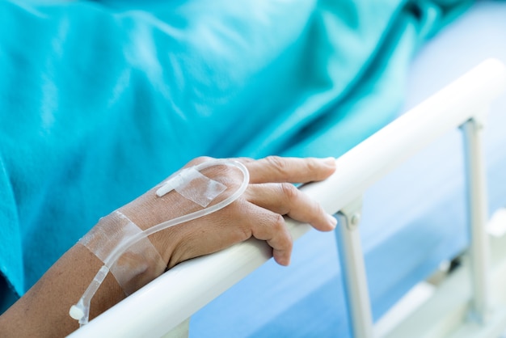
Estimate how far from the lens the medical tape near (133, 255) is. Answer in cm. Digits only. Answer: 73
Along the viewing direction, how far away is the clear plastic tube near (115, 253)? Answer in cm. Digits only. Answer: 72
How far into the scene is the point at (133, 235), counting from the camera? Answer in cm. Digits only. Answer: 73
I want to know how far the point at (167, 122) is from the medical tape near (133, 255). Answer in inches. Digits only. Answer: 10
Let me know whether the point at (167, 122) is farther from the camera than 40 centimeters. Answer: Yes
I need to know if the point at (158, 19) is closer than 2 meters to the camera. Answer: Yes
